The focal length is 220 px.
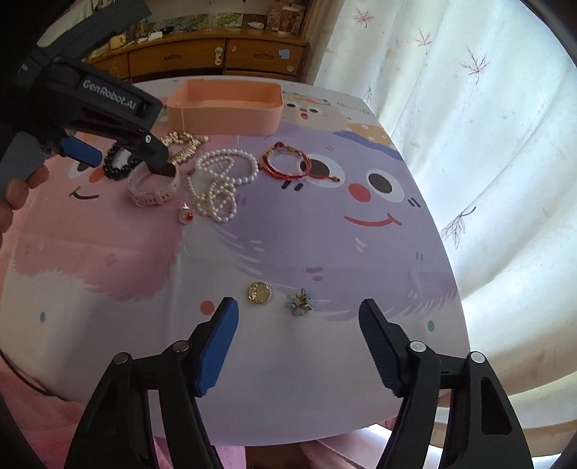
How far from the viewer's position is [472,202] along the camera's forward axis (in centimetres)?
22.6

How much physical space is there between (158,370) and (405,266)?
0.838ft

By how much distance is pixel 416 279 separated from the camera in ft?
0.772

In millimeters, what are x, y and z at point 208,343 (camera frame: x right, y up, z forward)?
(-33, -35, 72)

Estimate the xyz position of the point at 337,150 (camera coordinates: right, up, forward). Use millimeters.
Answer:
(61, 153, 320)

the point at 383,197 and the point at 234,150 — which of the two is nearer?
the point at 234,150

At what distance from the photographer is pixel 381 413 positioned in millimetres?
154

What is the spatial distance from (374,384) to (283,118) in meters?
0.398

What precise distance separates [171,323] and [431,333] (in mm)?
263

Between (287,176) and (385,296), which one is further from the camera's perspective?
(287,176)

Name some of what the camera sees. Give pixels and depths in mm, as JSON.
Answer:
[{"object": "gold brooch", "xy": [259, 293], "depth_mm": 187}]

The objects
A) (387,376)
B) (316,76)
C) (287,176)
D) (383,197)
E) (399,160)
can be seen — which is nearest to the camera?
(387,376)

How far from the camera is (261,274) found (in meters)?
0.197

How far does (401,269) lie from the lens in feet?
0.778

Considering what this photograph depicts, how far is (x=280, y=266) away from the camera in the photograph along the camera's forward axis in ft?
0.673

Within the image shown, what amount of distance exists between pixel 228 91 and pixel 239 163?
19.8 cm

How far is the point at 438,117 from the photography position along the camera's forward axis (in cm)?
26.4

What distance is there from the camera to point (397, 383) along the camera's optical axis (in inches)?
2.46
